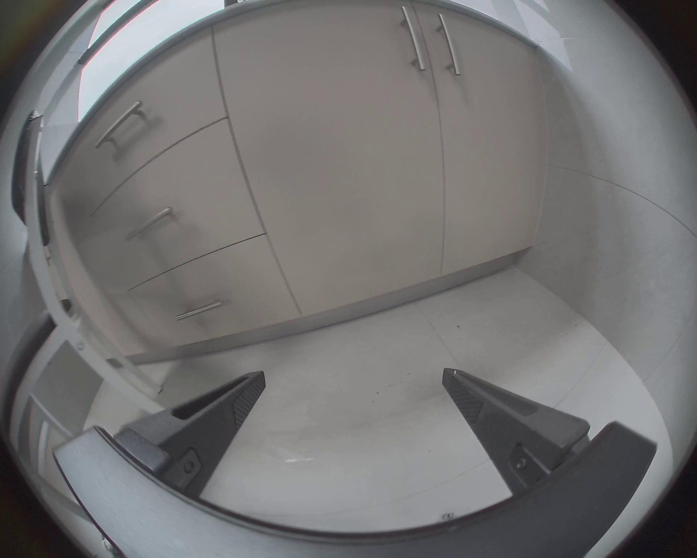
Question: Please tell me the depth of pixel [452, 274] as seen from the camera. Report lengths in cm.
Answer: 55.4

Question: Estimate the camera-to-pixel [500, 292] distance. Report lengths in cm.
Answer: 52.1

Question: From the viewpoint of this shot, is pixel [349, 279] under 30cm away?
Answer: Nope.

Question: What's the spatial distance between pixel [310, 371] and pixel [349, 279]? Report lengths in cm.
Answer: 25.5

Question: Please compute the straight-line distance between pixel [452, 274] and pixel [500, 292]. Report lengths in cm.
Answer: 18.4

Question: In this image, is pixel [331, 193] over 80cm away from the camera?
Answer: Nope.

